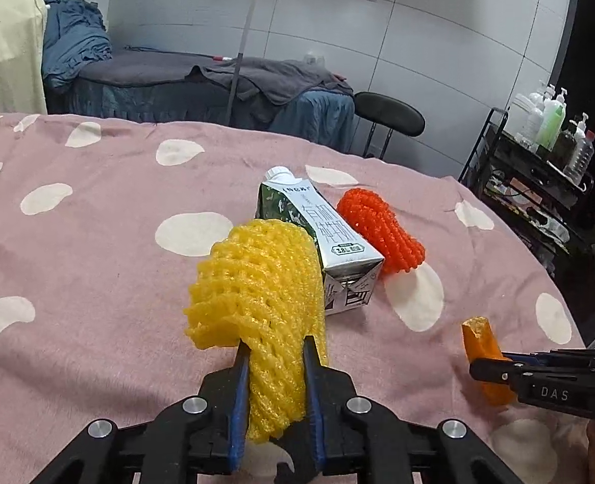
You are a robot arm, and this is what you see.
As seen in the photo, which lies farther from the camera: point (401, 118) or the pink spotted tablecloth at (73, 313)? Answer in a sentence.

Comparing how far point (401, 118) and the pink spotted tablecloth at (73, 313) are from the camera, the farther is point (401, 118).

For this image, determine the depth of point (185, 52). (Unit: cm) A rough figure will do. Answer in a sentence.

From the viewpoint of this photo, point (185, 52) is 167 cm away.

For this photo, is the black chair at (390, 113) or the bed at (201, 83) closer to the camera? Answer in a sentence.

For the black chair at (390, 113) versus the bed at (201, 83), closer to the camera is the bed.

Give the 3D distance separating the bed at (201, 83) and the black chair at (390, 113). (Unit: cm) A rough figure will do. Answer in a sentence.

The vector from the bed at (201, 83) to the black chair at (390, 113) has a length of 77 cm.

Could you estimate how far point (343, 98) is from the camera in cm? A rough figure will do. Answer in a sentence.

From the lens, point (343, 98) is about 108 cm away.

